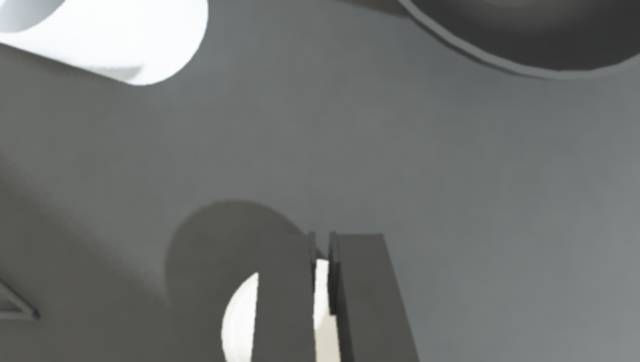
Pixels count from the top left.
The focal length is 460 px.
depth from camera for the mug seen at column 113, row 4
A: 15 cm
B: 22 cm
A
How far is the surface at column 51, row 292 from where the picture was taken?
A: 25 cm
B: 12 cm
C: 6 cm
A
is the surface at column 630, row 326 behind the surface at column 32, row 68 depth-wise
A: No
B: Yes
A
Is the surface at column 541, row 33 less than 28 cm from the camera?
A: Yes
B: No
A
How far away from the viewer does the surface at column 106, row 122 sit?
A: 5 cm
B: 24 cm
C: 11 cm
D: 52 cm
B
